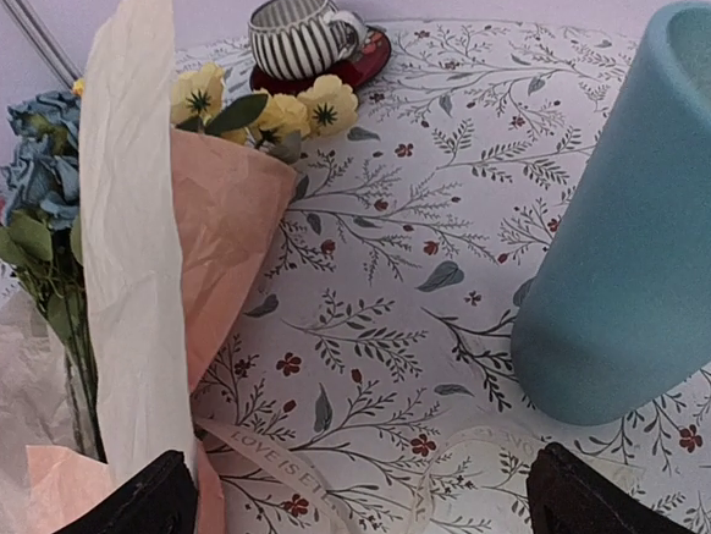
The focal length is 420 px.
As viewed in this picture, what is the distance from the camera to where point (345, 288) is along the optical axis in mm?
295

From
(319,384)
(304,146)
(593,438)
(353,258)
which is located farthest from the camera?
(304,146)

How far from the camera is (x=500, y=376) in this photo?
243mm

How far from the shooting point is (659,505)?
17.9cm

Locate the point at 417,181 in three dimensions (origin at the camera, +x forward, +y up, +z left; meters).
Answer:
(0.328, 0.069, -0.050)

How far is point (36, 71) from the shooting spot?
0.543 meters

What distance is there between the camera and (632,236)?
0.311 feet

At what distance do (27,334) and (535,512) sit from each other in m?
0.455

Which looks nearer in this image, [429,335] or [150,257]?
[150,257]

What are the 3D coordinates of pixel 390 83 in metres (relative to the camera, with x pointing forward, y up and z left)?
(0.394, 0.186, -0.035)

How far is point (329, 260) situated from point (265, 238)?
5.0cm

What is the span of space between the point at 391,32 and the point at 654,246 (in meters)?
0.453

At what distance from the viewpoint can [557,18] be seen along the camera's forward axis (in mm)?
393

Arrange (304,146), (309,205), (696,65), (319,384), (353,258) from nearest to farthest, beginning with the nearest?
1. (696,65)
2. (319,384)
3. (353,258)
4. (309,205)
5. (304,146)

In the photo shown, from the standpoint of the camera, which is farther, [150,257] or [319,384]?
[319,384]

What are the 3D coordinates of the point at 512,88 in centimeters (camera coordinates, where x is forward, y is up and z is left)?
(36.0, 17.3, -15.3)

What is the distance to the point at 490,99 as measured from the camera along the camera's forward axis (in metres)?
0.358

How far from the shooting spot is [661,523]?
5.1 centimetres

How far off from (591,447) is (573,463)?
17.4 centimetres

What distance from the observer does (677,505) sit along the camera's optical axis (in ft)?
0.573

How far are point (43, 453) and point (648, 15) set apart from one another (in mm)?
707

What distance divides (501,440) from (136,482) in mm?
210
